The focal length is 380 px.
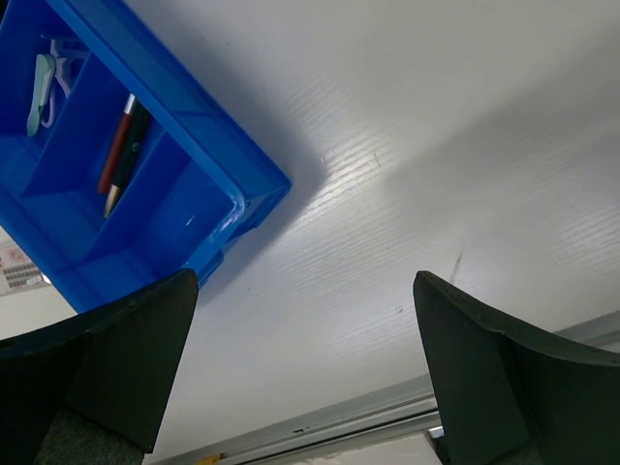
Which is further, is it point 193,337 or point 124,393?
point 193,337

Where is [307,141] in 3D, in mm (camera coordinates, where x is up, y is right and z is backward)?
(70, -9, -302)

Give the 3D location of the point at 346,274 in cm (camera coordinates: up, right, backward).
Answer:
(-3.8, 2.3, -31.9)

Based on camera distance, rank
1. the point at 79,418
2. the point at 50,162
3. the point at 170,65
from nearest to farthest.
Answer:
the point at 79,418 → the point at 170,65 → the point at 50,162

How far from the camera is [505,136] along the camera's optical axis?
25.4cm

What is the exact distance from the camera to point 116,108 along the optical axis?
1.115ft

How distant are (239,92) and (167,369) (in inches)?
9.68

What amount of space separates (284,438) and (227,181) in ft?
0.949

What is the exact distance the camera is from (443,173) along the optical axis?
27.3 cm

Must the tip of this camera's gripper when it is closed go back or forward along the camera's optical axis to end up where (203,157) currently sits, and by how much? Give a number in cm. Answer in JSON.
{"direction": "forward", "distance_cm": 9.3}

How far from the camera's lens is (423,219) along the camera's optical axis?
0.938ft

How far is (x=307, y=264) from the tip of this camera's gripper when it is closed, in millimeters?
180

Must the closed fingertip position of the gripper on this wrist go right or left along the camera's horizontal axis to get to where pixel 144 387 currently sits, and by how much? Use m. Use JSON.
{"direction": "left", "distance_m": 0.045}

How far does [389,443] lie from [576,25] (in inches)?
13.60

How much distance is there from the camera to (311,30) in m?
0.280

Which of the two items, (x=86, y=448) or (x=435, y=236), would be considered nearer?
(x=86, y=448)

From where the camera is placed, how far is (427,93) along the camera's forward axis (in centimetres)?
26.4

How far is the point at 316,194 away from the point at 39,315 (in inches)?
16.37

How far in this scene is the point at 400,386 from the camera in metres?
0.328

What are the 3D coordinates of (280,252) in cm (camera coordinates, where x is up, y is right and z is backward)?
(-2.0, -3.4, -33.5)

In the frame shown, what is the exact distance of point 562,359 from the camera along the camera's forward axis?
6.1cm

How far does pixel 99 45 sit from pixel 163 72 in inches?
2.08

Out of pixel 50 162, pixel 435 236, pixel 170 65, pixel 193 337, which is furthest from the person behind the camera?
pixel 193 337

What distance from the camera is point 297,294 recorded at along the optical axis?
1.116ft

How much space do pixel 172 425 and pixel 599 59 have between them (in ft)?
1.720

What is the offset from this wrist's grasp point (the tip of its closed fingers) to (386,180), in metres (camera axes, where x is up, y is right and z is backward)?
(0.056, 0.057, -0.139)
